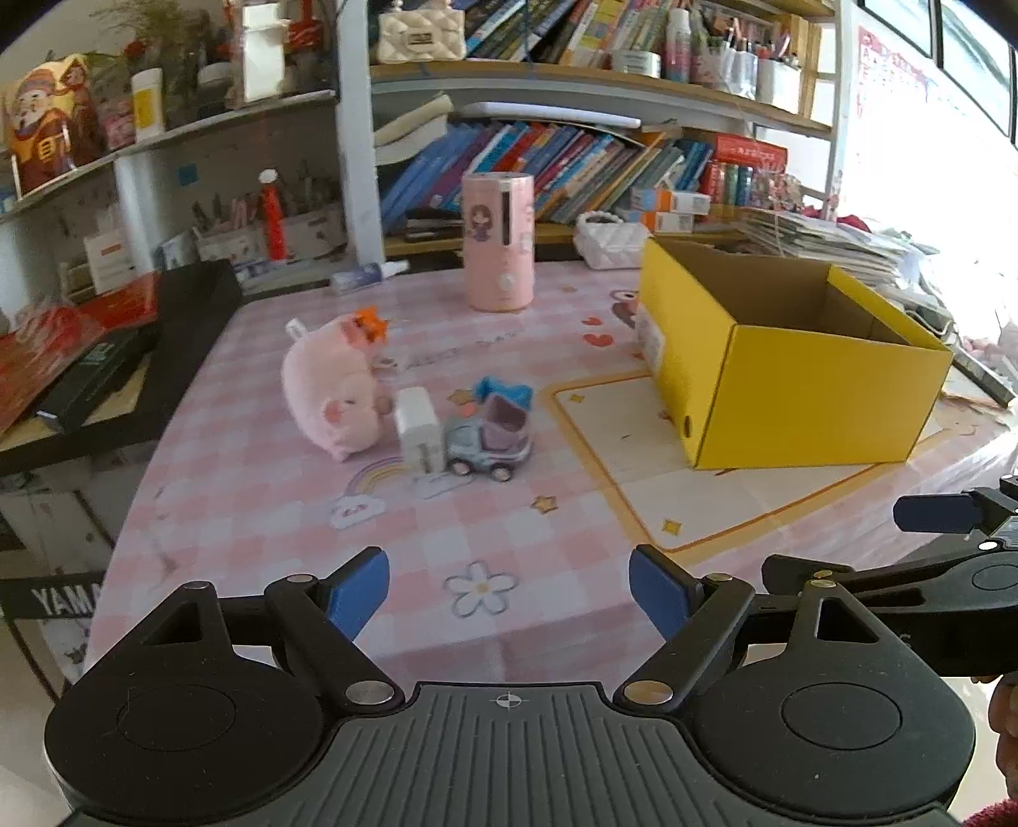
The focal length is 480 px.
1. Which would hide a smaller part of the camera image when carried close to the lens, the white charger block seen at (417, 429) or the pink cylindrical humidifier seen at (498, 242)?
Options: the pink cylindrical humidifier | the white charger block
the white charger block
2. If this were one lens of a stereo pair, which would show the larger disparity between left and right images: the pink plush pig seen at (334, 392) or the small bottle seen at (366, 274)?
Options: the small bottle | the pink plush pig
the pink plush pig
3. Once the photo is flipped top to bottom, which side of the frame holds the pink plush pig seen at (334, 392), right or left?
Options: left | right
left
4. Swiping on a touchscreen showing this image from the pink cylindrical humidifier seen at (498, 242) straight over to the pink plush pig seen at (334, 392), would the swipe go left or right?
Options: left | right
left
